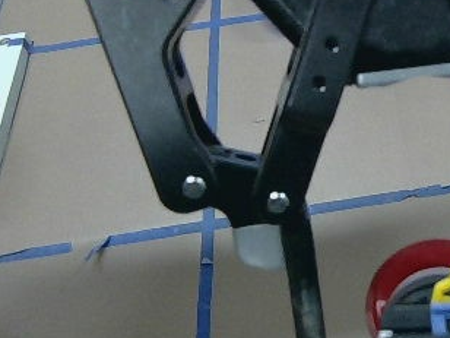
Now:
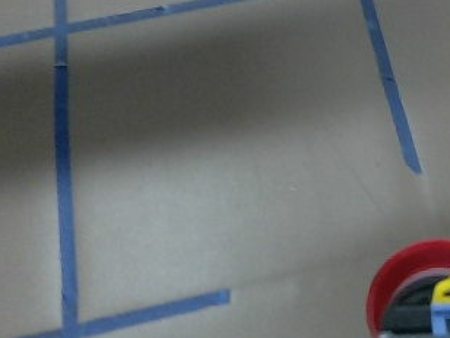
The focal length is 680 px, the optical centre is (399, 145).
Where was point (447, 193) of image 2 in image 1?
out of view
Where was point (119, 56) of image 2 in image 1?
hidden
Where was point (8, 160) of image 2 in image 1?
out of view
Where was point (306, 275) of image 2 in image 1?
out of view
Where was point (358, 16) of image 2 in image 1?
out of view
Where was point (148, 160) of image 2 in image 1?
out of view
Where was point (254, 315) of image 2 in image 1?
out of view
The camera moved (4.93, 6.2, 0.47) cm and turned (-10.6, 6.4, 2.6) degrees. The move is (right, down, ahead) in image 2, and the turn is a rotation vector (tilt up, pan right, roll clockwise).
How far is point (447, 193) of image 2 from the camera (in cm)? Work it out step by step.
Same point in image 1: out of view, so can't triangulate
Estimated depth ≈ 46.7 cm
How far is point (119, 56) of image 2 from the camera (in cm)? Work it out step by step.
Same point in image 1: hidden, so can't triangulate
Estimated depth ≈ 51.7 cm
